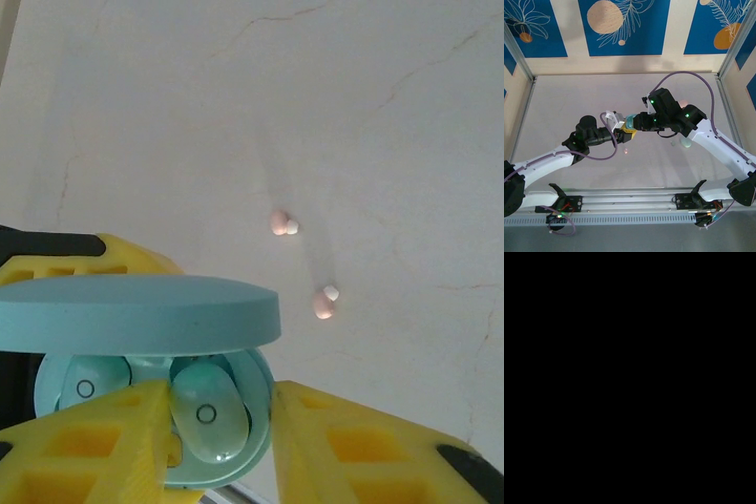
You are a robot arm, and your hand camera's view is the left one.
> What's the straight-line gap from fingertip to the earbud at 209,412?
Around 0.8 cm
